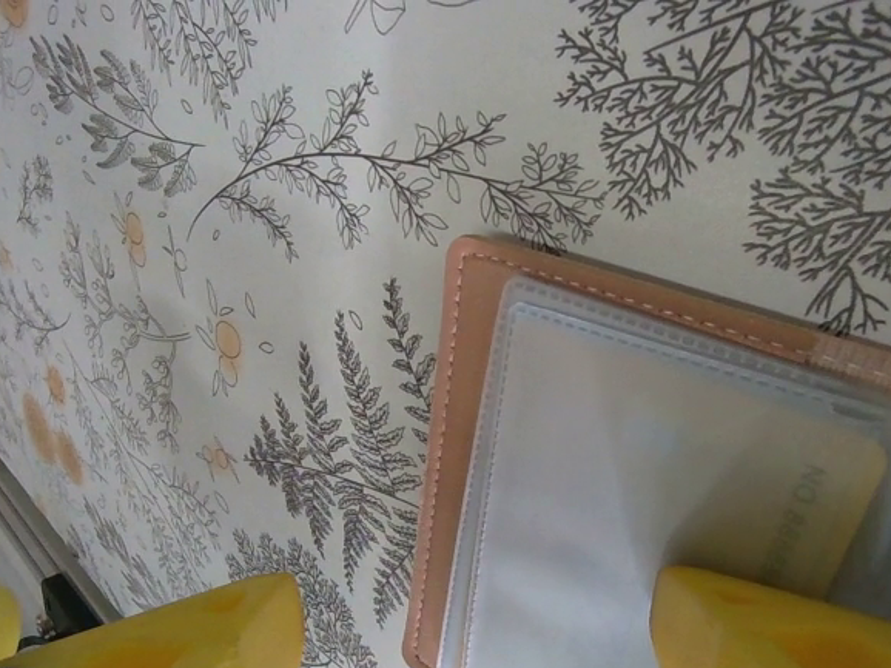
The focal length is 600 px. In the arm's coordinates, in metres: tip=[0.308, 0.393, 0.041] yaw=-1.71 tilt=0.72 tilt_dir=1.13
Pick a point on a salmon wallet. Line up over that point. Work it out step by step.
Salmon wallet: at (629, 425)
Spot straight below the gripper: (542, 551)
Offset right in the picture ≈ 0.015 m
Offset up in the picture ≈ 0.026 m
Picture right, in the arm's axes = (cos(yaw), sin(yaw)) = (cos(-1.71), sin(-1.71)) = (-0.139, -0.990)
Picture up, in the arm's axes = (-sin(yaw), cos(yaw)) = (0.990, -0.139)
Move = offset right × picture right + offset up × picture up = 0.015 × (-0.139, -0.990) + 0.026 × (0.990, -0.139) = (0.024, -0.018) m
Goal = tip + move = (0.308, 0.393) + (0.024, -0.018) = (0.332, 0.375) m
Distance to move = √(0.024² + (-0.018)²) = 0.030 m
Lined up before the move (within 0.02 m)? 0.030 ≥ 0.02, so no
